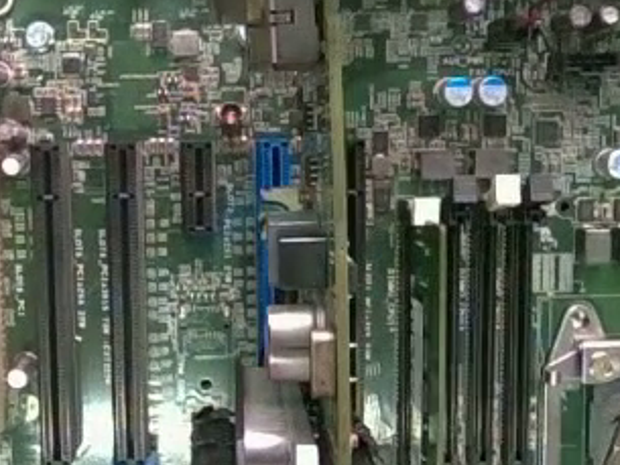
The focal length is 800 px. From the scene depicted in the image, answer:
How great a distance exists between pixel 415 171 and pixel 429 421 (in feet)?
0.235

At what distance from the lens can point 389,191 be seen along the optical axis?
0.748 ft

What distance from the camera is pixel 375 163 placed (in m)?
0.226

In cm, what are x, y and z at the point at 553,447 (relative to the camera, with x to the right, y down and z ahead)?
(7.0, 6.2, 24.1)

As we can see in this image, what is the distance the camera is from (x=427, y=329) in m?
0.232

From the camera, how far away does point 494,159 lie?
8.86 inches

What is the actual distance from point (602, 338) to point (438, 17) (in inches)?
4.06

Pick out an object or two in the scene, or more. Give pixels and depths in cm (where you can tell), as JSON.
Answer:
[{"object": "gpu", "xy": [336, 206]}, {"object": "green motherboard", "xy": [196, 63], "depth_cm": 21.8}]

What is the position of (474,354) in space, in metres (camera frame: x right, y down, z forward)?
(0.046, 0.034, 0.234)

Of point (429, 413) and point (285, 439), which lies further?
point (429, 413)

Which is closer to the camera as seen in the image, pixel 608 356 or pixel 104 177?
pixel 104 177

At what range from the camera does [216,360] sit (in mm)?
228

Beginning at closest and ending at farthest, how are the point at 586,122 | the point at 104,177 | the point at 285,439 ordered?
1. the point at 285,439
2. the point at 104,177
3. the point at 586,122

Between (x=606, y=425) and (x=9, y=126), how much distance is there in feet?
0.615

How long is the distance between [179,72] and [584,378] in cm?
14.3

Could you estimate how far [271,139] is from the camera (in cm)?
21.7

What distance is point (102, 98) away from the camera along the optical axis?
21.6 centimetres

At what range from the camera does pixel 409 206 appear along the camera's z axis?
0.700 ft
